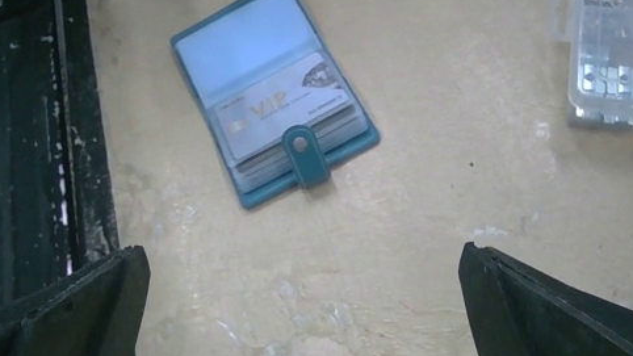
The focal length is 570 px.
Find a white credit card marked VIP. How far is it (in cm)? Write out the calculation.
Pixel: (300, 96)
Endpoints: (224, 135), (335, 76)
Span in pixels = sqrt((335 - 224)**2 + (135 - 76)**2) = 126 px
Physical span ~ 8.7 cm
Distance from the camera = focal length * physical span / span in pixels = 570 * 8.7 / 126 = 39.4 cm
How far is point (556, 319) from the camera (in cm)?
9.2
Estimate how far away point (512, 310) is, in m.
0.111
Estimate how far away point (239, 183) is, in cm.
37.8
